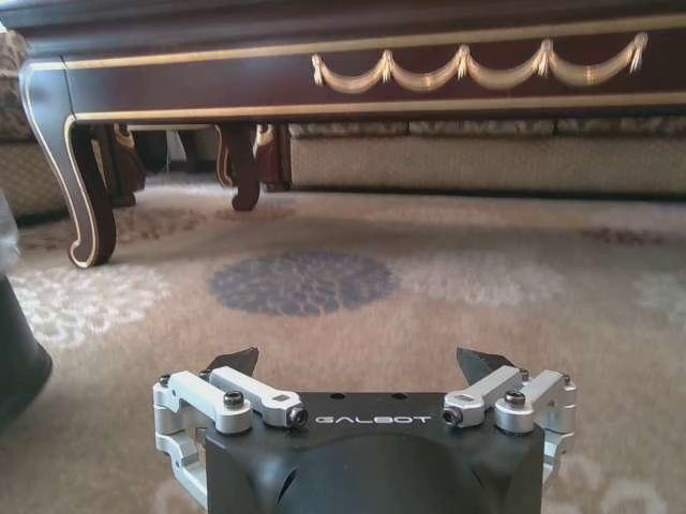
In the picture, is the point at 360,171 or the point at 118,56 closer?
the point at 118,56

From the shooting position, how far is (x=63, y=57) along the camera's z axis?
0.777 m

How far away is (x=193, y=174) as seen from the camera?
291.1 centimetres

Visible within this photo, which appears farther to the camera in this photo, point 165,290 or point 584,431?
point 165,290

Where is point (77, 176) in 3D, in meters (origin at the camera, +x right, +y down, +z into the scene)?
(-0.532, -0.171, 0.855)

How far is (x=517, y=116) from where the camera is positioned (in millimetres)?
629

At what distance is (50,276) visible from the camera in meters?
0.860

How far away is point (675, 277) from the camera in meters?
0.793

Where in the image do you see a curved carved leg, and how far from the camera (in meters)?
(76, 171), 0.853 meters

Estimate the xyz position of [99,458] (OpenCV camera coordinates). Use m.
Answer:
(-0.212, 0.177, 0.370)

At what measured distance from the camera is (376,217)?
4.573ft

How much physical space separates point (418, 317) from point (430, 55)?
38.9 cm

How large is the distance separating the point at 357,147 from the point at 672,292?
1.295 meters

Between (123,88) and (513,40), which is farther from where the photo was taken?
(123,88)

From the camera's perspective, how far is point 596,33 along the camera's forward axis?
0.547 metres

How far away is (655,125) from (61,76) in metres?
1.765

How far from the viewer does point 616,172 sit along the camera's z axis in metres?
1.557

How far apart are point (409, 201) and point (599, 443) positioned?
1385 millimetres
